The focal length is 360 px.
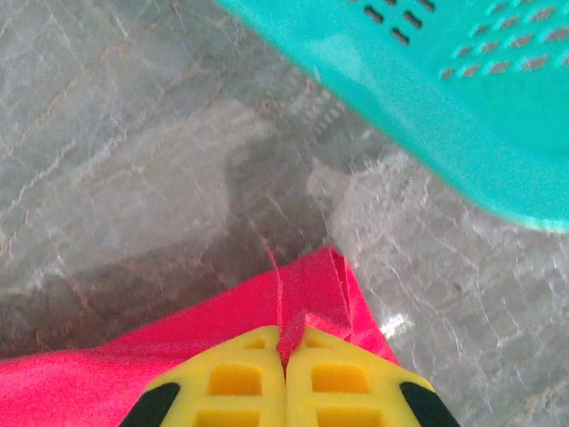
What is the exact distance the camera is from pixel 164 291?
0.177m

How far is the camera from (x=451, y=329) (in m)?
0.182

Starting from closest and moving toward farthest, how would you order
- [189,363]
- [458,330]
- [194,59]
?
[189,363], [194,59], [458,330]

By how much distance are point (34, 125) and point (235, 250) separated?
0.360ft

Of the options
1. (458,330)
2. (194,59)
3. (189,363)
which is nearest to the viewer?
(189,363)

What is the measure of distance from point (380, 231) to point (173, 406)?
13.4 cm

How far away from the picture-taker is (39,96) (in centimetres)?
16.2

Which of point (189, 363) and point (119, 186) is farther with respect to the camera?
point (119, 186)

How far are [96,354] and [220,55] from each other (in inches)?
6.14

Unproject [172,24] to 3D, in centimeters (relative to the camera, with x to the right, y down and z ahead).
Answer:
(-5.0, -8.5, 15.7)

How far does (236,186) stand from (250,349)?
4.03 inches

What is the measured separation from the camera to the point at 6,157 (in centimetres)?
16.6

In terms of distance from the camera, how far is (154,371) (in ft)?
0.561

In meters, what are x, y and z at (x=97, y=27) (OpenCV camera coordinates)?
(-0.083, -0.083, 0.157)

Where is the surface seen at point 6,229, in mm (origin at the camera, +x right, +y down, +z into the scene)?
(-134, 8, 171)

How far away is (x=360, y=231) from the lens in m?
0.173

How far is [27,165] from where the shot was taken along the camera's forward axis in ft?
0.546

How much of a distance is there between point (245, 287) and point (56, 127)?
116mm

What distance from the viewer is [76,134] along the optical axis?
0.539 ft

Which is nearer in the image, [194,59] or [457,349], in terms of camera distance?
[194,59]

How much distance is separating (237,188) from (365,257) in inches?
2.80

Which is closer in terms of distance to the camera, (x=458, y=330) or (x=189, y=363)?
(x=189, y=363)

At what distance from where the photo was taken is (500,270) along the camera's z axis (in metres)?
0.177
